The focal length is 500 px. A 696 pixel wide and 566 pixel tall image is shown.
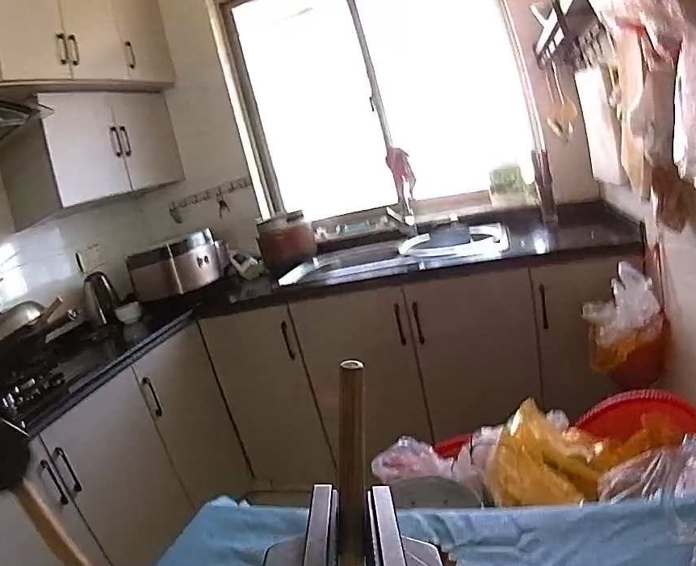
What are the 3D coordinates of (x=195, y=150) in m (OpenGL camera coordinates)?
(-0.662, 0.604, -2.077)

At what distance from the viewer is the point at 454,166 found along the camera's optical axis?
191.2 centimetres

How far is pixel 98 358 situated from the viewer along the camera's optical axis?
1.332 metres

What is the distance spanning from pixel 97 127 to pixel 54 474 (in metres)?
1.245

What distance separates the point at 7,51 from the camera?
114.0 cm

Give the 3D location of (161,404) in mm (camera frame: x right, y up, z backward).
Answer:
(-572, -356, -1410)

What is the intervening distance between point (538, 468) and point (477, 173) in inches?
54.95

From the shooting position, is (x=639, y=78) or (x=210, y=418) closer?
(x=639, y=78)

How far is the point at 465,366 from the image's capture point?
1.429m

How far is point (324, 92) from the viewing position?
197.9 centimetres

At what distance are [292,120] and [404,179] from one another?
0.637m

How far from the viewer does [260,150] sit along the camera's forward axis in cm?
209.7

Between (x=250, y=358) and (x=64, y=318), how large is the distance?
0.664 meters

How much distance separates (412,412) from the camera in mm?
1524

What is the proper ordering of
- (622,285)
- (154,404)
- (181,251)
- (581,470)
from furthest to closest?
(181,251) > (154,404) > (622,285) > (581,470)

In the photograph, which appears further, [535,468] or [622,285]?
[622,285]

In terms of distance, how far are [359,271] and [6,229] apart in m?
1.286

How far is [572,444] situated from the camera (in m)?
0.775

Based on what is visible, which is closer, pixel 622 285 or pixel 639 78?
pixel 639 78

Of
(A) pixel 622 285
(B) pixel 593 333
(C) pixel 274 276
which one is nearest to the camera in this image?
(A) pixel 622 285

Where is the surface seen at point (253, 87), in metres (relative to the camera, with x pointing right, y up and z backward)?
(-0.405, 0.877, -2.054)

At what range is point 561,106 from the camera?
59.60 inches

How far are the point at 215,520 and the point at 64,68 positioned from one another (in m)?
1.546
